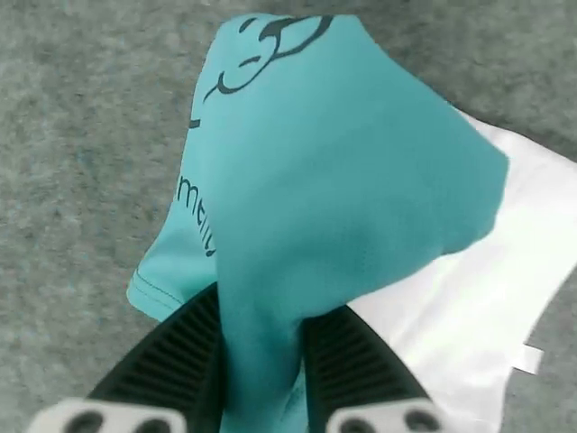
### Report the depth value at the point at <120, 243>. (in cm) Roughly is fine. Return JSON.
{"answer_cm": 23}

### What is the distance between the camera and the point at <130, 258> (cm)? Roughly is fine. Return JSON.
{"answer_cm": 23}

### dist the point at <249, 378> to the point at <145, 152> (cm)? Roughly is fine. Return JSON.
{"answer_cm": 16}

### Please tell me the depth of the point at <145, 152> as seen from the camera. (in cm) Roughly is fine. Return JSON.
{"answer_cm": 22}

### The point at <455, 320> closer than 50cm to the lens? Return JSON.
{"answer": true}

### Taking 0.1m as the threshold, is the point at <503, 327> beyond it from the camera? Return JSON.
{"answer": true}

